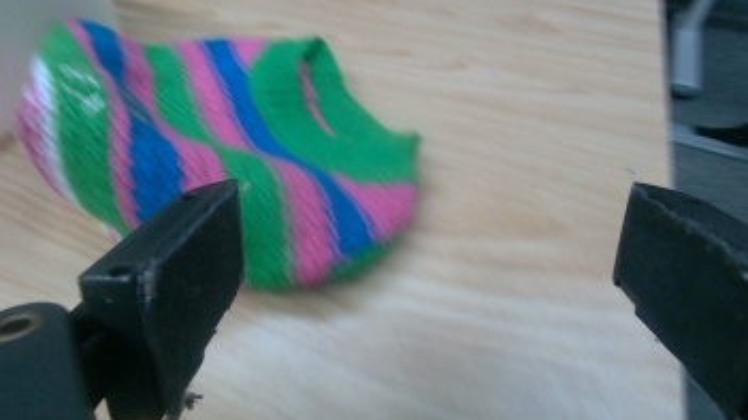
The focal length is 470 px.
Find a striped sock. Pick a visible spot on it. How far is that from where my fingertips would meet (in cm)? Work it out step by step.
Where the fingertips would meet: at (419, 212), depth ~ 11.2 cm
Striped sock: at (241, 158), depth ~ 15.9 cm
Forward = object depth - fingertip depth = 15.9 - 11.2 = 4.7 cm
Right of the fingertips ~ -5.7 cm
Down from the fingertips ~ -1.6 cm
Distance = sqrt(forward**2 + right**2 + down**2) = sqrt(4.7**2 + (-5.7)**2 + (-1.6)**2) = 7.6 cm
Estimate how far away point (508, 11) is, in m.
0.31
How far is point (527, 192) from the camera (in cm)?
19.5
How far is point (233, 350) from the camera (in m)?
0.15
